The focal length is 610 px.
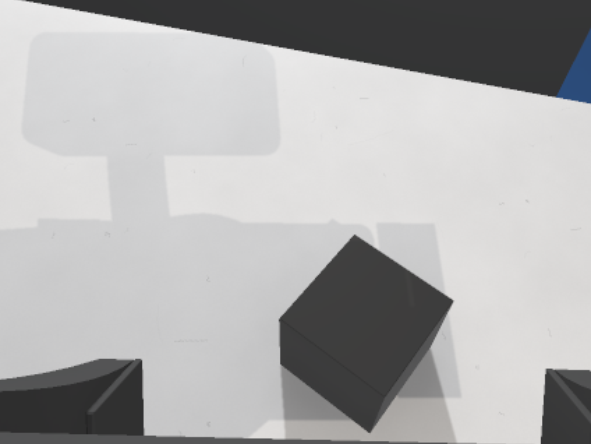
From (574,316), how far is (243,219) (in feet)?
0.512

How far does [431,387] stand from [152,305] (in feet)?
0.398

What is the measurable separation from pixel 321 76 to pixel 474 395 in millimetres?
190

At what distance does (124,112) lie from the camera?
1.069ft

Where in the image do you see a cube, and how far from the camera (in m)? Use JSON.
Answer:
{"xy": [361, 331], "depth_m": 0.212}

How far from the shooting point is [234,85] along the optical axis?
33.8 centimetres

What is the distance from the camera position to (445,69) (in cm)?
76.1

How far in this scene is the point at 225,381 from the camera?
0.813ft

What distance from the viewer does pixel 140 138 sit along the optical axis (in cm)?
31.6

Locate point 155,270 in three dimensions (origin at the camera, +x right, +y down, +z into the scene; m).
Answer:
(-0.061, 0.021, 0.275)

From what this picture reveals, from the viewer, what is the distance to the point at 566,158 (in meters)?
0.313

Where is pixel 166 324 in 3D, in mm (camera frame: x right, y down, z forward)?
(-53, 43, 261)

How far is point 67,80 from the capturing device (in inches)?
13.31

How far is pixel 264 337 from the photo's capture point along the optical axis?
258 millimetres

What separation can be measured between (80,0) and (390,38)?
1.325 feet
